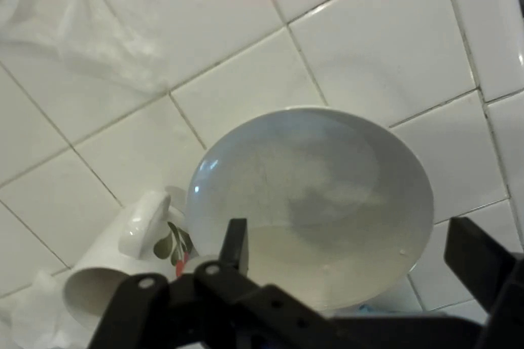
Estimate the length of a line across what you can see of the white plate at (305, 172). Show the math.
True size ≈ 20.8 cm
Opposite edges: (206, 152), (422, 252)
Size in the image = sqrt((422 - 206)^2 + (252 - 152)^2) = 238 px
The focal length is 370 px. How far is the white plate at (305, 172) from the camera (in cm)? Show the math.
Distance = focal length * true size / size in the image = 370 * 20.8 / 238 = 32.3 cm
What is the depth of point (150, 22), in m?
0.287
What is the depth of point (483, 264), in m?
0.133
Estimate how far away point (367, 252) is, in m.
0.358
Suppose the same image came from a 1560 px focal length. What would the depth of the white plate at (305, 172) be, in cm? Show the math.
Distance = focal length * true size / size in the image = 1560 * 20.8 / 238 = 136.3 cm
